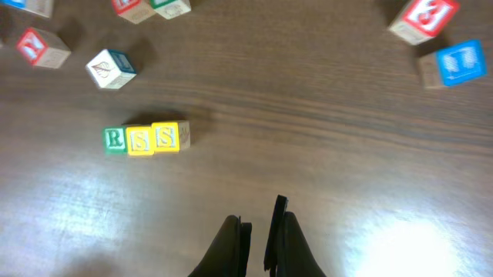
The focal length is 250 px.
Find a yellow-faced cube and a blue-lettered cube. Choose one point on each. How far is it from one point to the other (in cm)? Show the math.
Yellow-faced cube: pixel (141, 141), depth ≈ 26.9 cm
Blue-lettered cube: pixel (454, 65), depth ≈ 20.5 cm
Gap across the image ≈ 29.2 cm
Depth gap = 26.9 − 20.5 = 6.4 cm
Total distance = √(gap across the image² + depth gap²) = √(29.2² + 6.4²) = 29.9 cm
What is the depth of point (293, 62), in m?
0.26
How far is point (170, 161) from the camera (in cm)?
30.0
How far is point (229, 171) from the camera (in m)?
0.29
